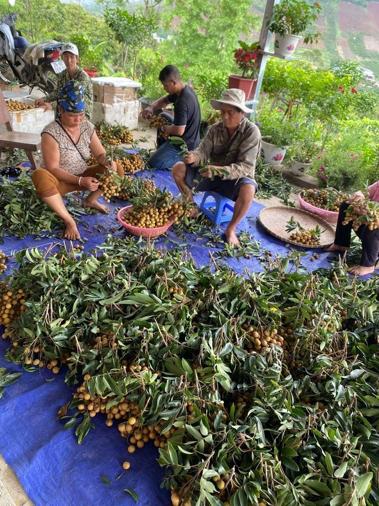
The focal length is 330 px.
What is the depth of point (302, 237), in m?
3.04
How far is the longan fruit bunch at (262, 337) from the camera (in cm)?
155.5
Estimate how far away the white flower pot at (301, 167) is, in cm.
455.9
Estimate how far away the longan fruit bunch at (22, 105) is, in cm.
414.5
